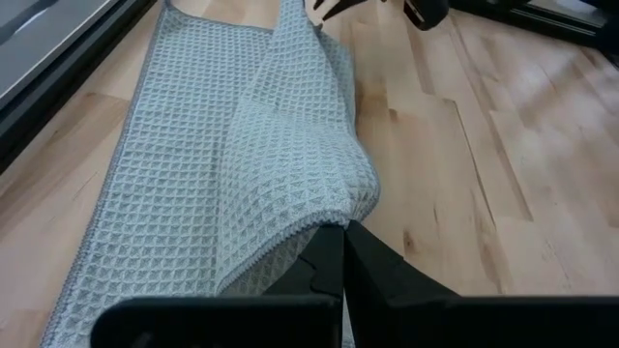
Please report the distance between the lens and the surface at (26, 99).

21.5 cm

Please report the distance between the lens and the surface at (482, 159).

31.4 cm

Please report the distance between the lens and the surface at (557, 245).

26.8 cm

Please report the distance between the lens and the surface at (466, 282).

22.6 cm

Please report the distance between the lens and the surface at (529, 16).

55.8 cm

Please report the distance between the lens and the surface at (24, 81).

22.4 cm

